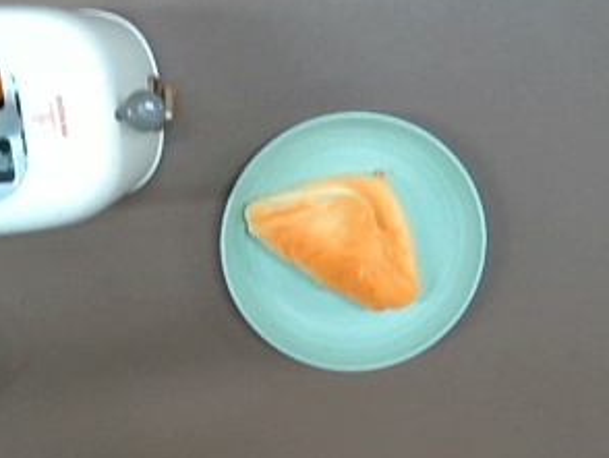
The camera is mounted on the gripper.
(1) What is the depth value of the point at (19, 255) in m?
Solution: 0.627 meters.
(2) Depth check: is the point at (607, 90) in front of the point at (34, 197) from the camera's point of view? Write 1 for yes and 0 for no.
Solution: 0
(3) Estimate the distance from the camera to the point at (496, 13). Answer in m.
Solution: 0.593 meters.
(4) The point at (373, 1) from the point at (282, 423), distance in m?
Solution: 0.341 meters.
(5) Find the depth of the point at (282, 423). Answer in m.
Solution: 0.657 meters.
